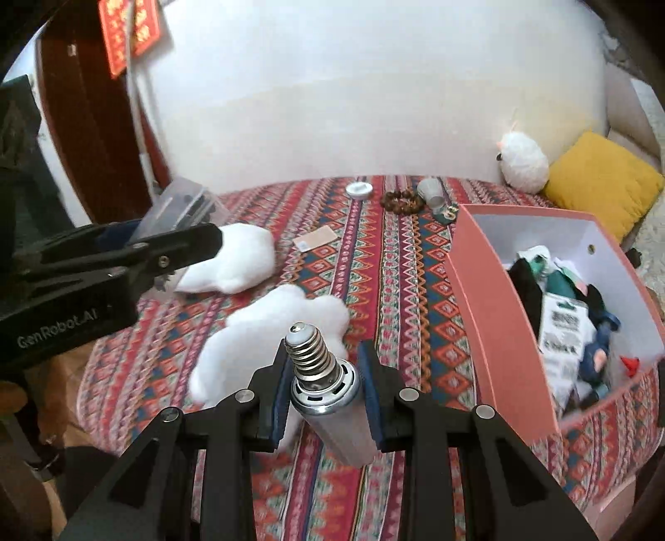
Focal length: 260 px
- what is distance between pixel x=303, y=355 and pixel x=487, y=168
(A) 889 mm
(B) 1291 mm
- A
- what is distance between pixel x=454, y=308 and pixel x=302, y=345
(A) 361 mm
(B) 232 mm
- A
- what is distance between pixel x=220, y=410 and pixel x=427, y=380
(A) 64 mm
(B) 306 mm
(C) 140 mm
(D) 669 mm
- B
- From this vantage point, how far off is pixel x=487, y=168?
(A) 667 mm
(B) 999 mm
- A
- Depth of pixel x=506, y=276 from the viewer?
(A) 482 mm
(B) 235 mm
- B
